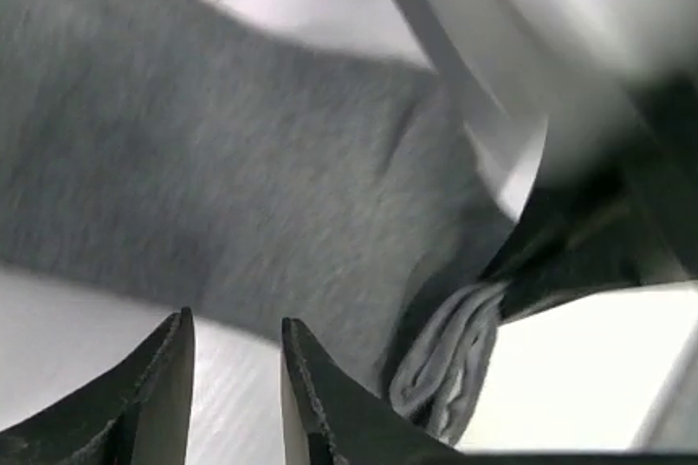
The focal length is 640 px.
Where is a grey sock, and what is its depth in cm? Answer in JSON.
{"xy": [31, 102], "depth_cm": 16.7}
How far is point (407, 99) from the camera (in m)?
0.21
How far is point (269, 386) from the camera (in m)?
0.21
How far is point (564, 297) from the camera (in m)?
0.17
